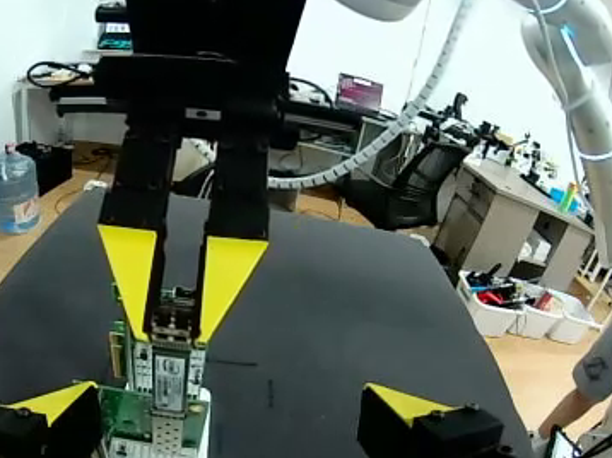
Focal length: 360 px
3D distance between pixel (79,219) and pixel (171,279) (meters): 0.22
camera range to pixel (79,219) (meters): 0.50
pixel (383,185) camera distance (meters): 1.78
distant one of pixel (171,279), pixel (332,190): pixel (332,190)
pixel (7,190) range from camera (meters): 1.39
